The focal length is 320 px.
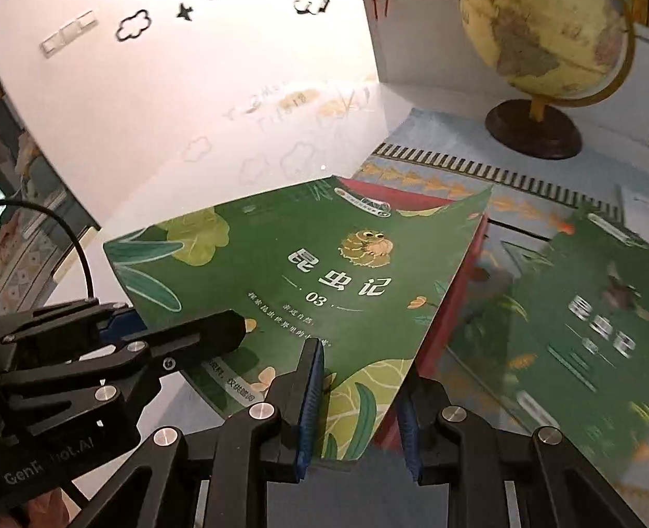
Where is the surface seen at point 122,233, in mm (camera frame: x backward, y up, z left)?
(-450, 51, 332)

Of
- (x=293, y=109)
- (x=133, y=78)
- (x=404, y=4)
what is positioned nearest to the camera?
(x=404, y=4)

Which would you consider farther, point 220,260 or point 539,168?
point 539,168

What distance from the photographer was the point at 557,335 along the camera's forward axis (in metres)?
0.184

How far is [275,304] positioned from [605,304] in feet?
0.806

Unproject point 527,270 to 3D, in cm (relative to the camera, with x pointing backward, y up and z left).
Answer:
(-22.5, -0.5, -16.5)

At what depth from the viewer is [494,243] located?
25.3 centimetres

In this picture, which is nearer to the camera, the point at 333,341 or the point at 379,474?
the point at 333,341

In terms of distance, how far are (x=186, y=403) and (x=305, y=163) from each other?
31.3cm

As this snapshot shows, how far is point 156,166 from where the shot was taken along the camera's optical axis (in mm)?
1289

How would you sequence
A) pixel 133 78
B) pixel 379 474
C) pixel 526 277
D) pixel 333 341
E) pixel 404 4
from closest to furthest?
pixel 333 341 → pixel 379 474 → pixel 526 277 → pixel 404 4 → pixel 133 78

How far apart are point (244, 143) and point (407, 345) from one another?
481 millimetres

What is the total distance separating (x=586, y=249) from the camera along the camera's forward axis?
0.701ft

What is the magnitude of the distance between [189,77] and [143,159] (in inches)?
16.98

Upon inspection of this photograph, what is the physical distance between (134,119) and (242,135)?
3.261 feet

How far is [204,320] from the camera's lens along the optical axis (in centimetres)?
11.8

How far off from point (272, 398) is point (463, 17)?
1.263 ft

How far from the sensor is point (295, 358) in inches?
5.08

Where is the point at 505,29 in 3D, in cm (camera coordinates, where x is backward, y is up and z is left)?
(-20.2, 22.1, -16.1)

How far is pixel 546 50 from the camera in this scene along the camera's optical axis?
18.8 cm

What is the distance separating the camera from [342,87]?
0.548 metres

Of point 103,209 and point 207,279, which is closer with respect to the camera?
point 207,279

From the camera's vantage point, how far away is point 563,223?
24.2 centimetres
